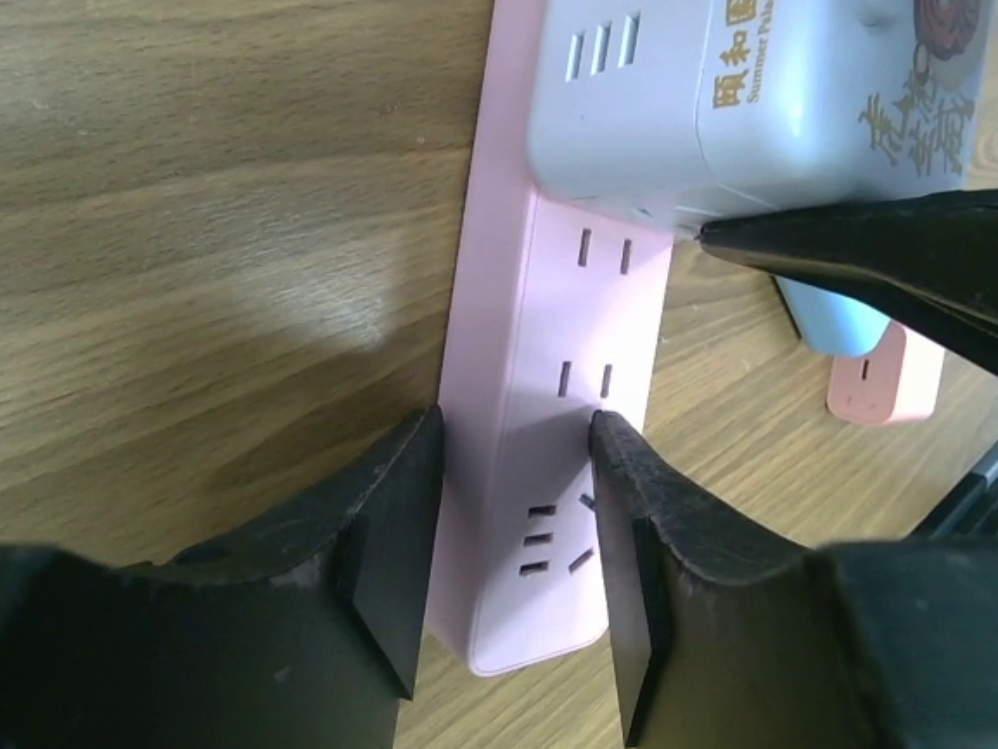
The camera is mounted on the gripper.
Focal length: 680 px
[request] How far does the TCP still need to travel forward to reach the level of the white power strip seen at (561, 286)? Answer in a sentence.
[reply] The white power strip seen at (561, 286) is 1.5 centimeters ahead.
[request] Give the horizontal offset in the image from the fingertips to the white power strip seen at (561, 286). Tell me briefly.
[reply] Best guess: 0.9 centimeters to the right.
